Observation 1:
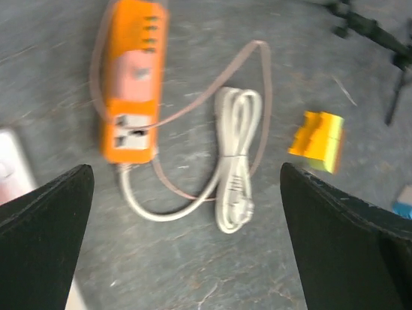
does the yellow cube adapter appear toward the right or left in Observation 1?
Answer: Right
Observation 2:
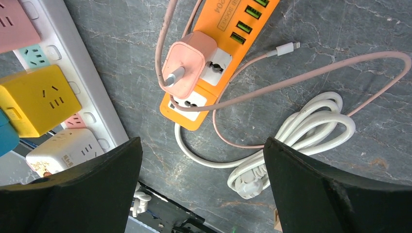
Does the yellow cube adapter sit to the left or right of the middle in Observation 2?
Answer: Left
